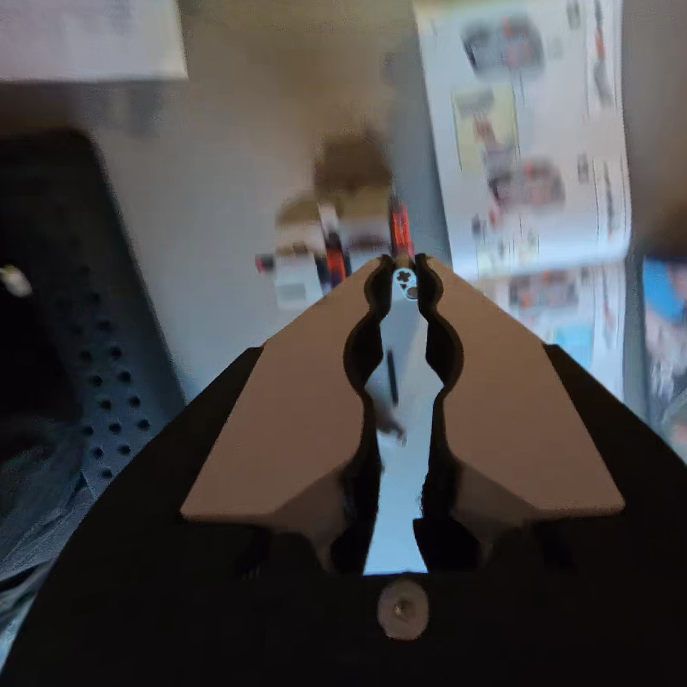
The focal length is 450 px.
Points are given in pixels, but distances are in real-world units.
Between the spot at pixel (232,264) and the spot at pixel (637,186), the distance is 30 centimetres.
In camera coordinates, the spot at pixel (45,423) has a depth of 37 centimetres.
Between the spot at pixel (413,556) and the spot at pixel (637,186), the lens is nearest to the spot at pixel (637,186).
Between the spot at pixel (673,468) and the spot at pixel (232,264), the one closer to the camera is the spot at pixel (673,468).
